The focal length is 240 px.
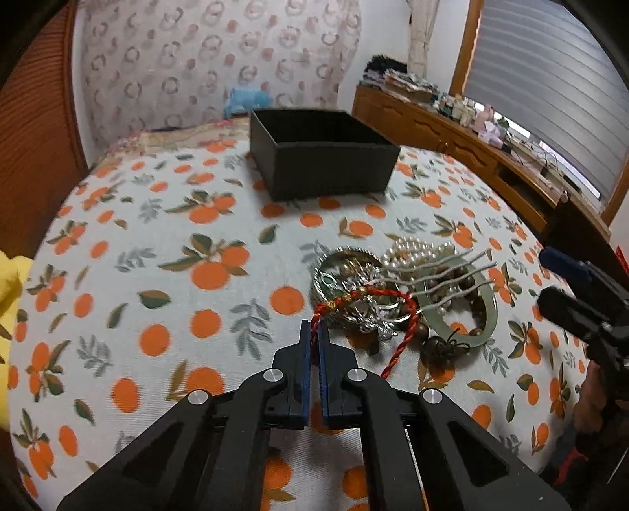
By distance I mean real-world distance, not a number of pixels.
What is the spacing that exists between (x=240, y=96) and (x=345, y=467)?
7.062 ft

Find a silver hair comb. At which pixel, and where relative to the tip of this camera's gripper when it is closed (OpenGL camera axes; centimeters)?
(436, 276), offset (8.4, 2.9, -2.0)

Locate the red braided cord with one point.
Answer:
[412,321]

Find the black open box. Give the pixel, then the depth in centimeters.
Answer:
(326,165), 19.6 centimeters

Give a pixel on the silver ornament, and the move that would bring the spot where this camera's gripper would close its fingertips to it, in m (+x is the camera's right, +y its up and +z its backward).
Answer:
(376, 322), offset (0.035, 0.004, 0.002)

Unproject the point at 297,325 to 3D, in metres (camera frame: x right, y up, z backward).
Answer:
(-0.010, -0.034, -0.140)

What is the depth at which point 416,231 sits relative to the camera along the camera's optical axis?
8.54 inches

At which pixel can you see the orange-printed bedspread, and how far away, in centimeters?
(158,276), 14.4 centimeters

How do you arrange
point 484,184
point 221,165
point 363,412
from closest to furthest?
point 363,412 < point 221,165 < point 484,184

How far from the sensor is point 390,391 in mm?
67

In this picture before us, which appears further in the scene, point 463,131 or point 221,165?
point 463,131

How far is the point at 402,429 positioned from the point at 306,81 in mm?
2238

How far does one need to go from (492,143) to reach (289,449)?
1580 millimetres

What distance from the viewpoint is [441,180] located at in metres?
0.313

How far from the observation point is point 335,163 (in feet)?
0.648

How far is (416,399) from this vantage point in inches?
2.67

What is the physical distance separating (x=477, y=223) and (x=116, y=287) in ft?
1.248

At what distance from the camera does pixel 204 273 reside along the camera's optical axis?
152 millimetres

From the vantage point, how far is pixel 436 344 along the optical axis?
0.420 feet

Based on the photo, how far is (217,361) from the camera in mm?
118

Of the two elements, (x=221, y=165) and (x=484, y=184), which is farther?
(x=484, y=184)

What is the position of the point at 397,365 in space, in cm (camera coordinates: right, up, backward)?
(5.0, -5.9, -13.1)
